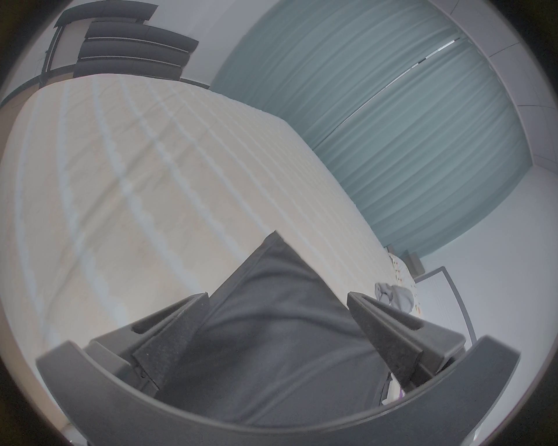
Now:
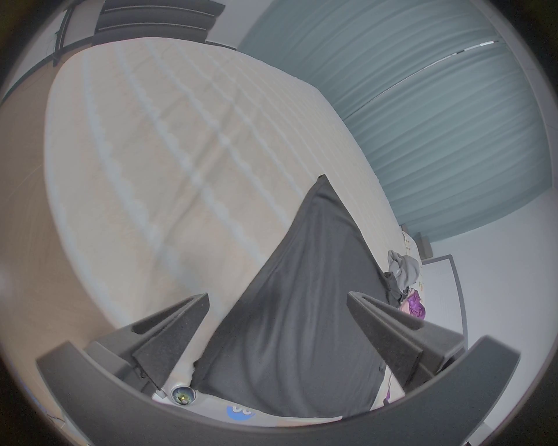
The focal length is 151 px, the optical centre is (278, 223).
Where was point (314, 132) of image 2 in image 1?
[270, 163]
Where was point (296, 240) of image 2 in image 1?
[217, 318]
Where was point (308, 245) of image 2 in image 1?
[238, 322]
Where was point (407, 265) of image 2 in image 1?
[398, 297]
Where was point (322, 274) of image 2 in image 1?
[266, 357]
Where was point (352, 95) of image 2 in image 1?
[321, 124]
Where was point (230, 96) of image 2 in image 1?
[155, 132]
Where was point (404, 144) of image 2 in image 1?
[378, 165]
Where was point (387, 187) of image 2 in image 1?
[367, 211]
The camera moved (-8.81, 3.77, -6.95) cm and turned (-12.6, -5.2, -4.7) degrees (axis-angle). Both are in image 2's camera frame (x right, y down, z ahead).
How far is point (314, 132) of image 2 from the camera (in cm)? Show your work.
Same point in image 1: (270, 163)
Lens distortion: too large to triangulate
Depth by eye ~ 44.5 cm
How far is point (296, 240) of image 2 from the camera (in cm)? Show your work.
Same point in image 1: (217, 318)
Lens distortion: too large to triangulate
Depth by eye ~ 23.5 cm
